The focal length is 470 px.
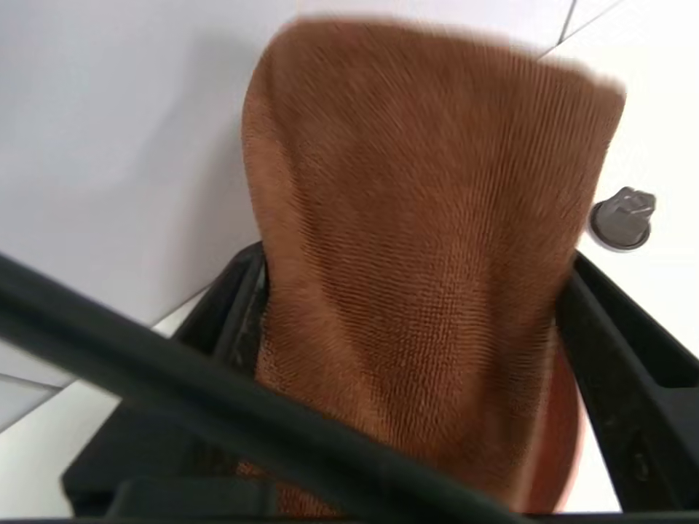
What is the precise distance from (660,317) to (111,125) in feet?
0.93

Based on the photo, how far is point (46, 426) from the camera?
0.27m

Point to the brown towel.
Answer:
(427,240)

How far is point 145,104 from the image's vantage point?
17.8 centimetres

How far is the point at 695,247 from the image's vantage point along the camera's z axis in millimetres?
267

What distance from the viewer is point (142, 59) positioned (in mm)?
165

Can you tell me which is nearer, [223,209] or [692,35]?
[223,209]

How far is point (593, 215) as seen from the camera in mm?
275

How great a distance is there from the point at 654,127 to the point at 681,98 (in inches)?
1.33

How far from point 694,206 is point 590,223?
66 millimetres

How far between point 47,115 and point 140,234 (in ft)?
0.25

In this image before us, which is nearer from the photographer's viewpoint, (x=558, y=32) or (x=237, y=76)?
(x=237, y=76)

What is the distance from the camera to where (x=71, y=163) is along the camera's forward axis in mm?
178

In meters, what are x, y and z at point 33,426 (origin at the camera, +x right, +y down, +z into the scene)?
(-0.180, 0.094, 0.273)

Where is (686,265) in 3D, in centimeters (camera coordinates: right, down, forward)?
(19.6, 0.2, 26.3)

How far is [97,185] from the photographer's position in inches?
7.55

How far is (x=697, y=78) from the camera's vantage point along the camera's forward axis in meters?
0.32

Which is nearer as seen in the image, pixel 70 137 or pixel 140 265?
pixel 70 137
